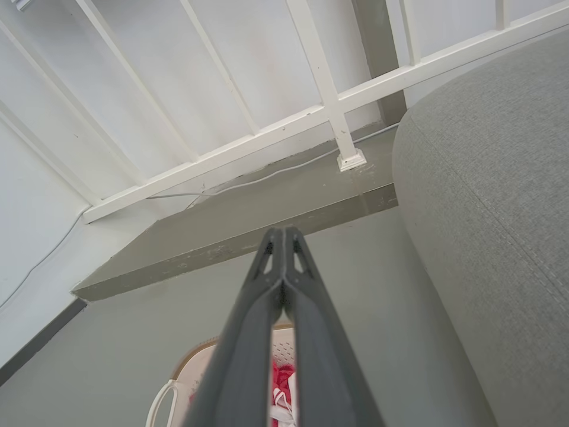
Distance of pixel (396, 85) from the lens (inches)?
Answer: 26.3in
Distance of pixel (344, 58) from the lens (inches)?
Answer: 34.2in
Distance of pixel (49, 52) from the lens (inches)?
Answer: 29.6in
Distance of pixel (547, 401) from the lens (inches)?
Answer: 7.2in
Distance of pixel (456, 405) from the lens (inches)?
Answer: 15.7in
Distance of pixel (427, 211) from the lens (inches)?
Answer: 13.4in
